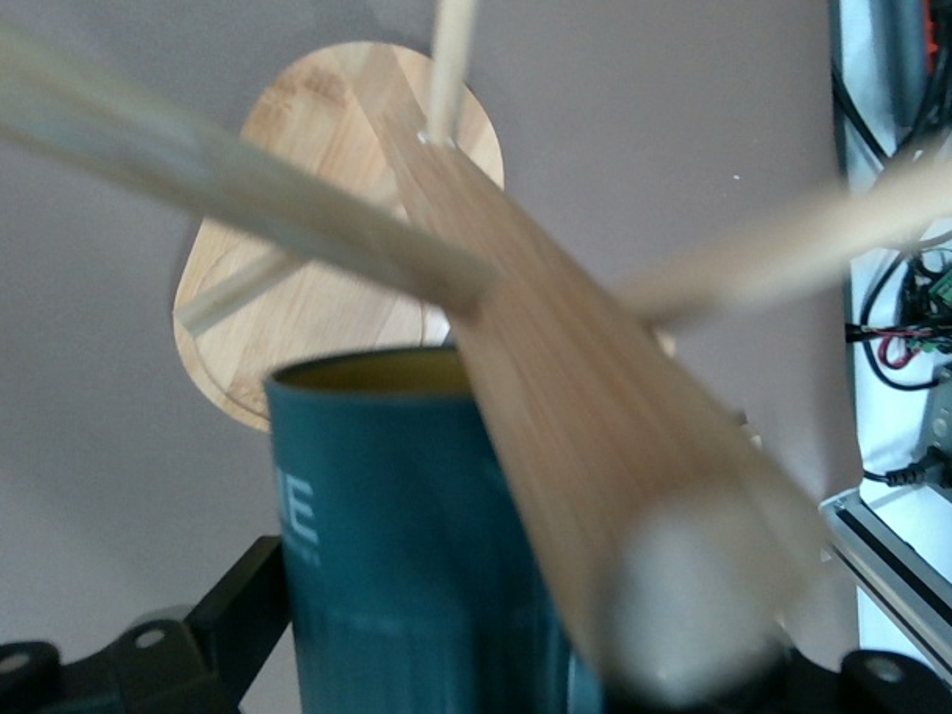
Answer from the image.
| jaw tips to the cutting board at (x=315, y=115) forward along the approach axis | 13.2cm |
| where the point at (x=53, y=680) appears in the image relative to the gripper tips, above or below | below |
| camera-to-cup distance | 10.4cm |
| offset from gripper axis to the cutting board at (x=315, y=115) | 7.9cm to the left, 15.9cm up |
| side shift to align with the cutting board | 7.9cm to the left |
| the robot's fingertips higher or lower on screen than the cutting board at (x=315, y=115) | lower |
